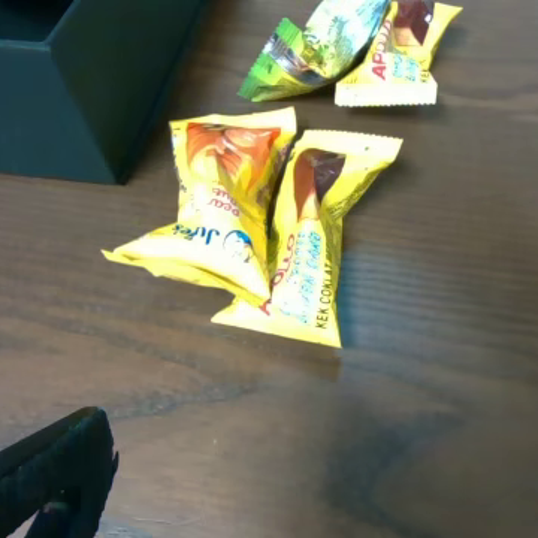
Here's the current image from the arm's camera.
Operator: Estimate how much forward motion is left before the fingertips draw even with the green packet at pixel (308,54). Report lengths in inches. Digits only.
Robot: 8.3
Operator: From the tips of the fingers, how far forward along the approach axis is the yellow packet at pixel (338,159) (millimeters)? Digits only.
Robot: 149
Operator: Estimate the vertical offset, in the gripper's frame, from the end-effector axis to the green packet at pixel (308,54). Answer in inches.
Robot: up 2.6
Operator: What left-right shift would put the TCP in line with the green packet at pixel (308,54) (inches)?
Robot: left 0.7
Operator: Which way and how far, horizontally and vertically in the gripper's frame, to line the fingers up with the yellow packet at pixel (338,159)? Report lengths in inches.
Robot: left 0.1 and up 0.9
